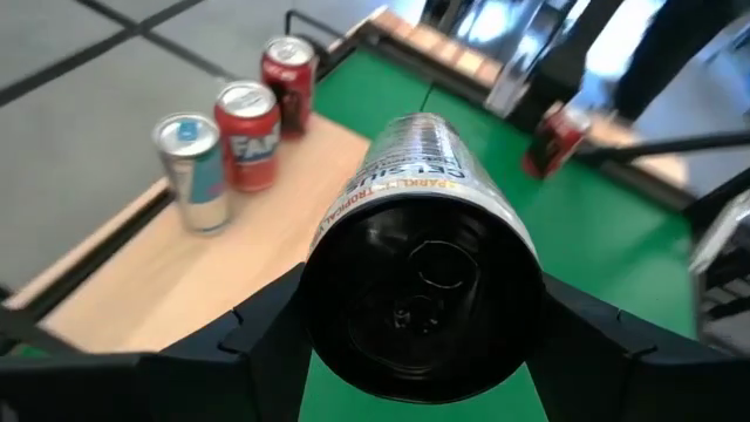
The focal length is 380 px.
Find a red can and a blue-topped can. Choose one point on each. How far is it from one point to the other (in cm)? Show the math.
Red can: at (246, 109), depth ≈ 38.1 cm
Blue-topped can: at (185, 133), depth ≈ 32.8 cm
Difference across the image ≈ 4.9 cm
Depth difference = 38.1 - 32.8 = 5.3 cm
Total distance = sqrt(difference across the image^2 + depth difference^2) = sqrt(4.9^2 + 5.3^2) = 7.2 cm
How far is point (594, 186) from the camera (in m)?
0.709
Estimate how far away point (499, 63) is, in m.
0.869
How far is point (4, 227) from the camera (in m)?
1.210
